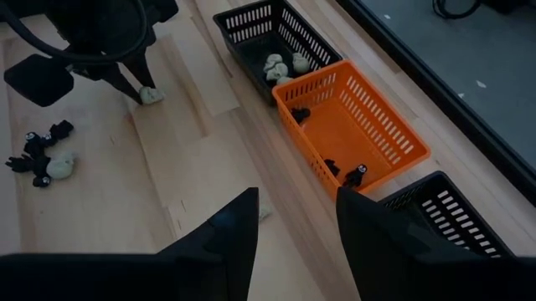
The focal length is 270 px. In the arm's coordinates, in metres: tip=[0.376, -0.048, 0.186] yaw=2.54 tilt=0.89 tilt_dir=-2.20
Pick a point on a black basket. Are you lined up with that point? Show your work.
Black basket: pixel (265, 29)
Going straight down, the gripper lands at: (273, 267)
Offset right in the image ≈ -0.014 m
Offset up in the image ≈ 0.344 m
Image right, in the arm's axes = (cos(yaw), sin(yaw)) = (cos(2.54), sin(2.54)) = (-0.824, 0.566)
Image up, in the arm's axes = (-sin(yaw), cos(yaw)) = (-0.566, -0.824)
Move = offset right * image right + offset up * image up = -0.014 * (-0.824, 0.566) + 0.344 * (-0.566, -0.824) = (-0.183, -0.291) m
Goal = tip + move = (0.376, -0.048) + (-0.183, -0.291) = (0.193, -0.339) m
Length of the move = sqrt((-0.183)^2 + (-0.291)^2) = 0.344 m
Lined up (within 0.02 m)? 0.344 >= 0.02, so no
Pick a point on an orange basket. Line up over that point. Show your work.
Orange basket: pixel (354, 133)
Going straight down, the gripper lands at: (273, 267)
Offset right in the image ≈ 0.106 m
Offset up in the image ≈ 0.164 m
Image right, in the arm's axes = (cos(yaw), sin(yaw)) = (cos(2.54), sin(2.54)) = (-0.824, 0.566)
Image up, in the arm's axes = (-sin(yaw), cos(yaw)) = (-0.566, -0.824)
Move = offset right * image right + offset up * image up = 0.106 * (-0.824, 0.566) + 0.164 * (-0.566, -0.824) = (-0.180, -0.075) m
Goal = tip + move = (0.376, -0.048) + (-0.180, -0.075) = (0.196, -0.123) m
Length of the move = sqrt((-0.180)^2 + (-0.075)^2) = 0.195 m
Lined up before moving (within 0.02 m)? 0.195 >= 0.02, so no
